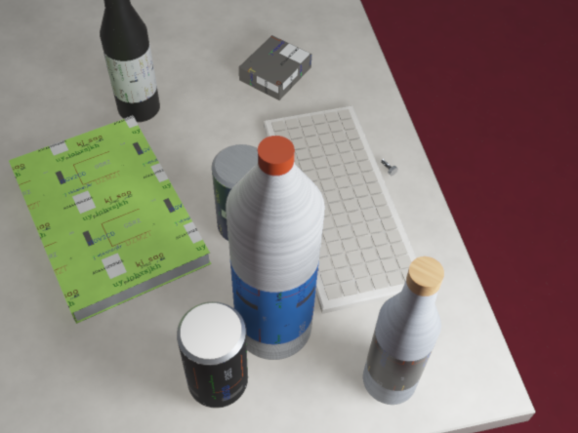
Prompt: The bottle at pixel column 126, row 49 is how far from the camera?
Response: 89.9 cm

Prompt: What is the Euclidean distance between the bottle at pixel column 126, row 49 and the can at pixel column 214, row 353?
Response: 42.3 cm

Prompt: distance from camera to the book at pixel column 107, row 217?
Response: 88.3 cm

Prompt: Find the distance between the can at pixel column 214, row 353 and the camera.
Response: 68.2 cm

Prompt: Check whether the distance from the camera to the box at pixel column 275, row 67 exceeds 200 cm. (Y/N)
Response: N

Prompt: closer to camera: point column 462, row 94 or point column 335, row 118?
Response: point column 335, row 118

